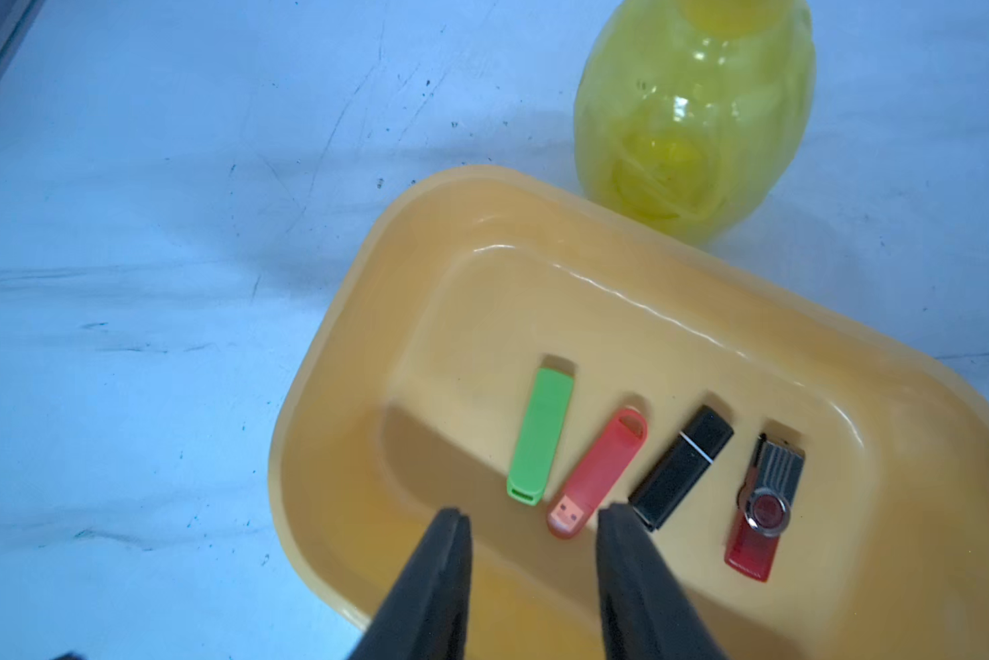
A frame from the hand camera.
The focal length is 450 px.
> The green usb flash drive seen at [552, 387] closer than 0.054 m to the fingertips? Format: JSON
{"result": false}
